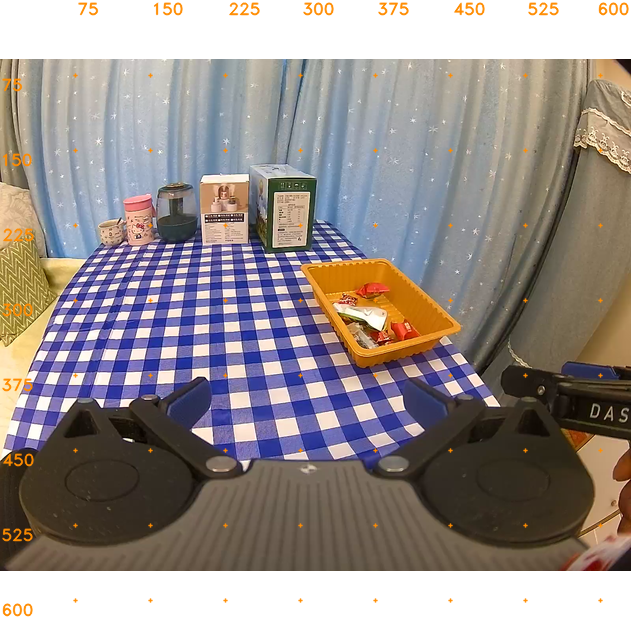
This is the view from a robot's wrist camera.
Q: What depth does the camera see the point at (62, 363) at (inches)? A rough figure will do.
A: 15
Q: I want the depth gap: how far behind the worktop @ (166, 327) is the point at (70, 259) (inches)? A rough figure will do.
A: 21
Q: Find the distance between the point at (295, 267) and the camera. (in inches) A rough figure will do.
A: 28
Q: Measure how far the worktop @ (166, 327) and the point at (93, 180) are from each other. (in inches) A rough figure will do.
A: 37
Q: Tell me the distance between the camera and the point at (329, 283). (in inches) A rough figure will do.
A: 24
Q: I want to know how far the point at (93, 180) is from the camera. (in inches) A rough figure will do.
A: 35
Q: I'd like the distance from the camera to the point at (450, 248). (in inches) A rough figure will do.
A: 43
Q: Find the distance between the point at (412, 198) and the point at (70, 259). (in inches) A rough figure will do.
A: 59
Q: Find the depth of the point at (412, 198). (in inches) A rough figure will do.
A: 40
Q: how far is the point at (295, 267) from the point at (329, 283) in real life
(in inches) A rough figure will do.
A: 5
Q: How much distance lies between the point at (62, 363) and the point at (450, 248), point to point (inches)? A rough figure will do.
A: 51
